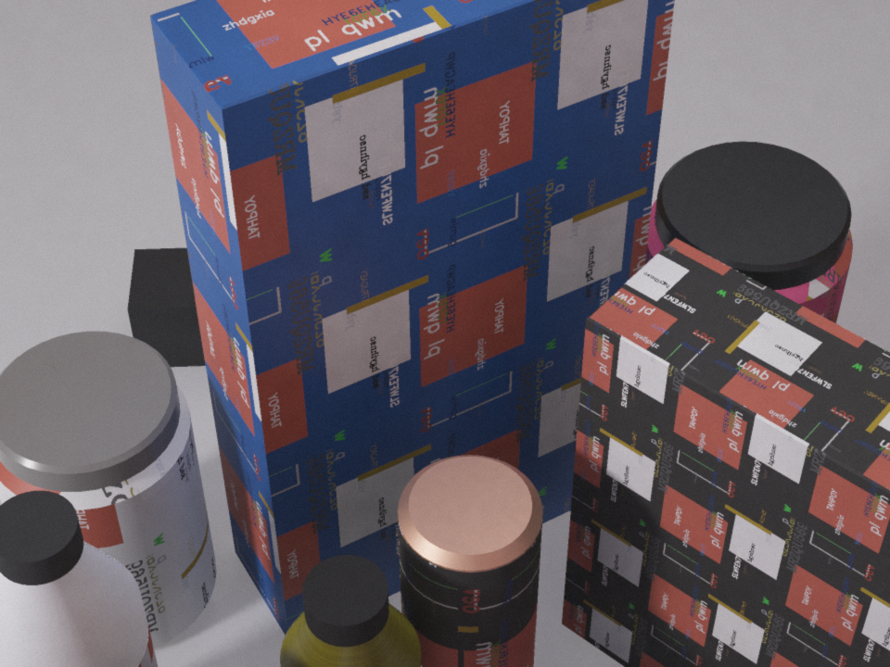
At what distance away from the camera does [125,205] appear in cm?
92.8

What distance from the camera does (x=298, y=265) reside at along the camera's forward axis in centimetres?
58.2

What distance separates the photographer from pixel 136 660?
1.988 feet

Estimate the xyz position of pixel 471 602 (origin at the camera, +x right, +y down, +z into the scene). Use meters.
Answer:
(0.010, 0.098, 0.616)

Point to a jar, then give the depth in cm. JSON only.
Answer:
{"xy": [114, 462], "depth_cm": 64.1}

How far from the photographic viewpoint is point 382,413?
0.661 meters

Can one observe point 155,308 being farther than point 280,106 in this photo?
Yes

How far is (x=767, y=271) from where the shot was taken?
692mm

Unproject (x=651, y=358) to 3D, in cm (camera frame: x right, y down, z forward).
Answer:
(7.1, 0.9, 58.8)

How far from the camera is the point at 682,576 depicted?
2.146ft

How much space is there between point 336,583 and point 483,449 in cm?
13.6

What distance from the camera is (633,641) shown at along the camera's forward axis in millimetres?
707

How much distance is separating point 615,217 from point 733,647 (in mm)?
173

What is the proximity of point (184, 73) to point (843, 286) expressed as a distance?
32.0cm

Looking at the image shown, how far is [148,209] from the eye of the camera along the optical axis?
3.036 ft

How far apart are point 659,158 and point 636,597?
339 millimetres

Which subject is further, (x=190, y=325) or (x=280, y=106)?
(x=190, y=325)

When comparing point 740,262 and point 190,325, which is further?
point 190,325
